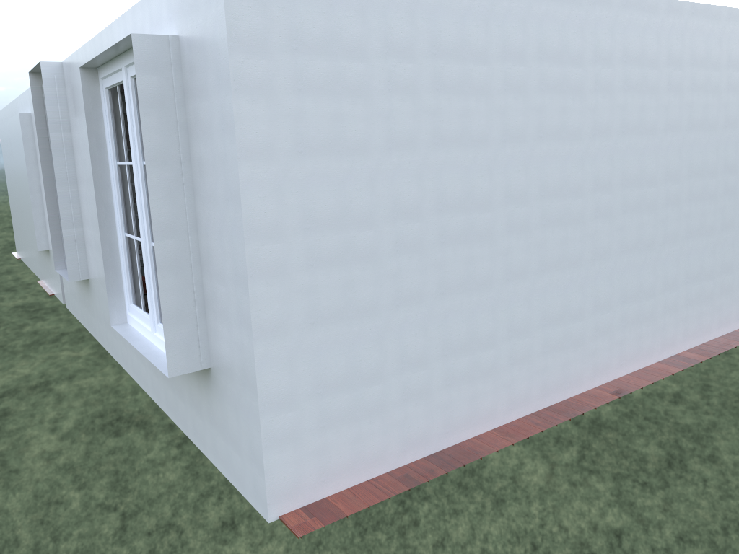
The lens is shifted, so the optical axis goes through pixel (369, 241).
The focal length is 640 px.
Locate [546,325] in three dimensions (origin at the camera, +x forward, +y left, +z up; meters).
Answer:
(4.63, -1.28, -0.61)

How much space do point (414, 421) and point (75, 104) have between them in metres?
4.71

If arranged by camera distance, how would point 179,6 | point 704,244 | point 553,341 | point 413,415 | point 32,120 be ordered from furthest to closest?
point 32,120 → point 704,244 → point 553,341 → point 413,415 → point 179,6

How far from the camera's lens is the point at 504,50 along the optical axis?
413 cm

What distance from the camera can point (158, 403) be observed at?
5185 millimetres

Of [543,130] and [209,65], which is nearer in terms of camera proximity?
[209,65]

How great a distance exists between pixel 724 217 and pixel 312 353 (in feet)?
14.4

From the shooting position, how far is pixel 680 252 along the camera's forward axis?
554 centimetres

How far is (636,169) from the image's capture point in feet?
16.6

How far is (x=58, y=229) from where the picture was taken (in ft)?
25.1

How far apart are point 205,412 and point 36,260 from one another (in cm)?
826

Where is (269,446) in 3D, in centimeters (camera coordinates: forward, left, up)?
(345, 54, -111)

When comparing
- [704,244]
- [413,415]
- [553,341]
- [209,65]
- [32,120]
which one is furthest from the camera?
[32,120]

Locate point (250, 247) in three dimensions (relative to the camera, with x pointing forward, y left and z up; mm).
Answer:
(3270, 607, -33)

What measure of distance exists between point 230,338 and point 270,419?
508mm

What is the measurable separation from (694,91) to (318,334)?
399 cm

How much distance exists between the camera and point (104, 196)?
4918 mm

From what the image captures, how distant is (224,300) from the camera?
3.61 meters

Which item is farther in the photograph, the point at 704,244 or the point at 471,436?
the point at 704,244

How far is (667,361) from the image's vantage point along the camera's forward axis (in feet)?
18.1

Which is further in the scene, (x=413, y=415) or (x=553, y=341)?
(x=553, y=341)

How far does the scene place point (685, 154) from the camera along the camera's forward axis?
17.8 feet

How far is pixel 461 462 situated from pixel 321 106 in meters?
2.34
